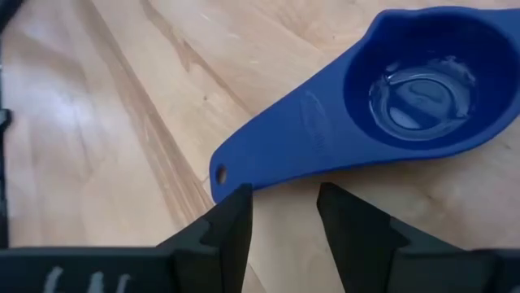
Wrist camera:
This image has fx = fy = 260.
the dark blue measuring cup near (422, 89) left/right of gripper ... Right
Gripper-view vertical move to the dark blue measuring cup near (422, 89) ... Up
